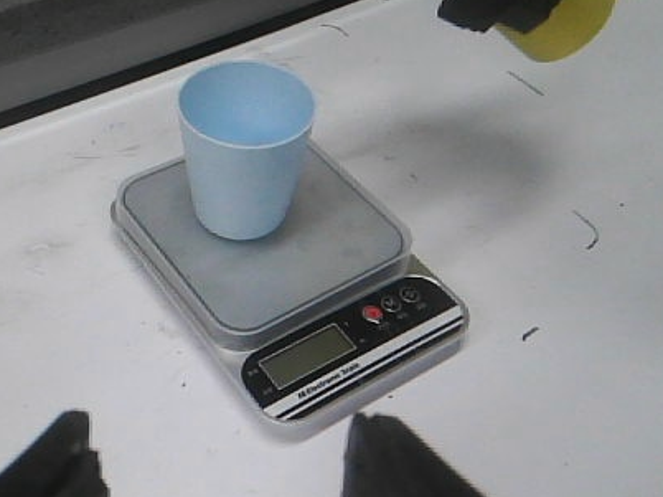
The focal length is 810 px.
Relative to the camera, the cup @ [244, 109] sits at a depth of 46.4 centimetres.
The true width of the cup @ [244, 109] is 6.4 centimetres.
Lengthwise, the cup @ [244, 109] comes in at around 10.0 centimetres.
